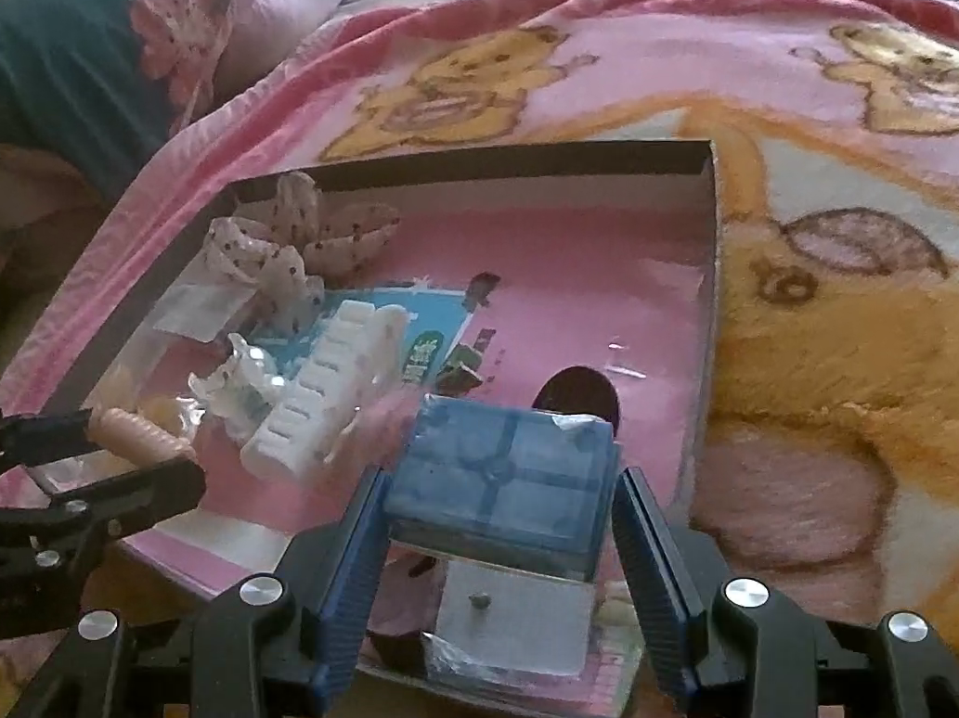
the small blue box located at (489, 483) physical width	4.1cm
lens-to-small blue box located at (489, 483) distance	10.5cm
